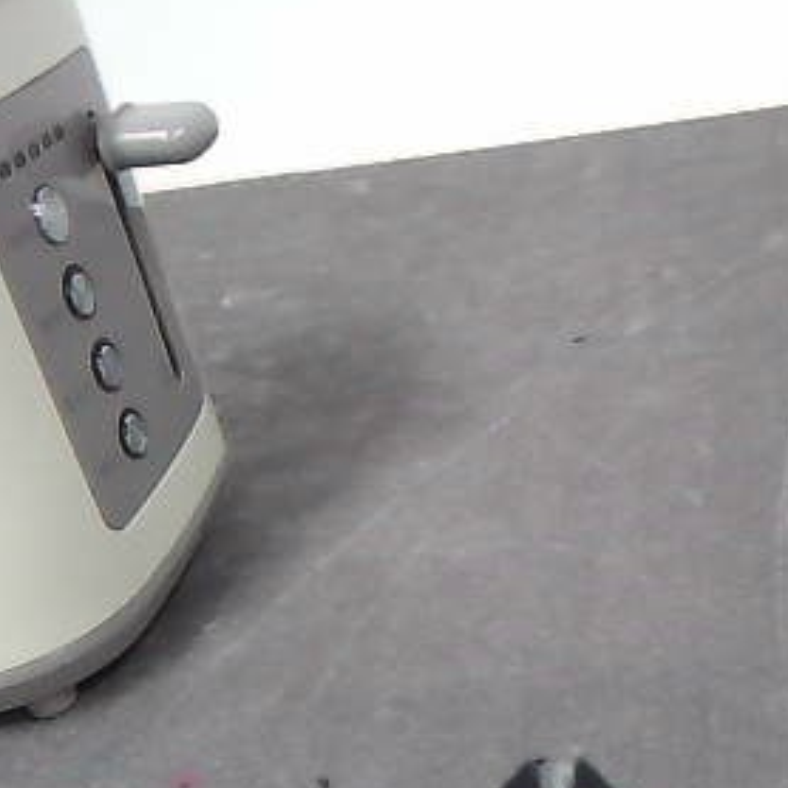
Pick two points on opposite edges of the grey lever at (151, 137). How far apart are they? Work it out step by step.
Actual size: about 3.1 cm
Opposite edges: (97, 137), (216, 137)
Size in pixels = 216 - 97 = 119 px
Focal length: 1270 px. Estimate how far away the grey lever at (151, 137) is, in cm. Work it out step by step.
Distance = focal length * actual size / size in pixels = 1270 * 3.1 / 119 = 33.1 cm
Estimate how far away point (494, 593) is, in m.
0.379
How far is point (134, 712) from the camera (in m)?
0.356
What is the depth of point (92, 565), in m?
0.344
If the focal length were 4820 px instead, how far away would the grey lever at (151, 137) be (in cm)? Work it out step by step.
Distance = focal length * actual size / size in pixels = 4820 * 3.1 / 119 = 125.6 cm
